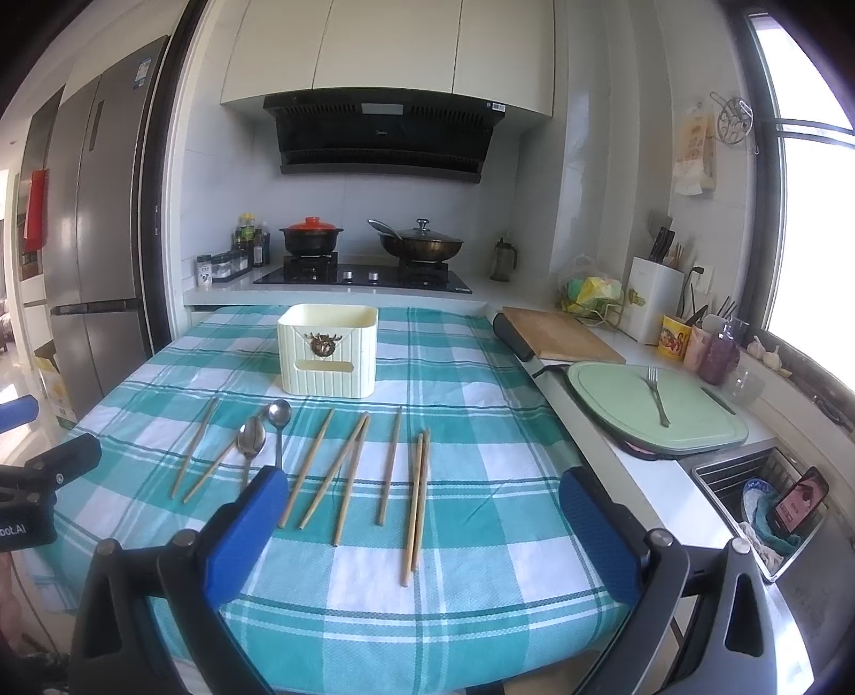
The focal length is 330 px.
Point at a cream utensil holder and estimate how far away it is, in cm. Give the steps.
Location: (327, 344)
Edges: (278, 349), (376, 352)
Apparent span = √((376 − 278)² + (352 − 349)²) = 98 px
Physical span ≈ 16.0 cm
Distance = focal length × physical span / apparent span = 330 × 16.0 / 98 = 53.9 cm
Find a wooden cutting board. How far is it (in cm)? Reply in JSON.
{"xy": [556, 336], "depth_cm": 69.5}
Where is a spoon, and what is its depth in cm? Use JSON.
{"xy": [277, 411], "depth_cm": 45.1}
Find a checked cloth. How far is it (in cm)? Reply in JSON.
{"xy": [503, 597], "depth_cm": 24.5}
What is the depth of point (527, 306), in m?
1.018
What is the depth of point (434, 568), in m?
0.275
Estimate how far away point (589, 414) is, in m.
0.434
